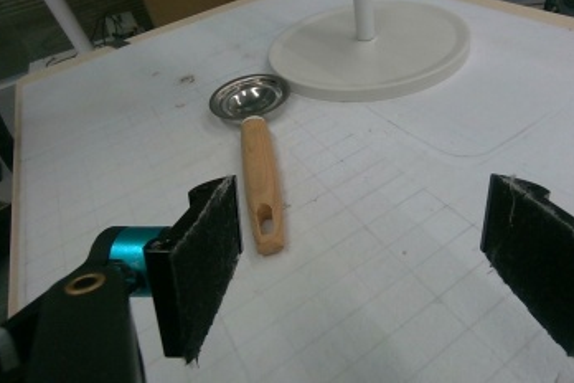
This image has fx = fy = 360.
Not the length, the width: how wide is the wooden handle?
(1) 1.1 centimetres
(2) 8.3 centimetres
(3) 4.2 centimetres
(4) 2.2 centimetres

(4) 2.2 centimetres

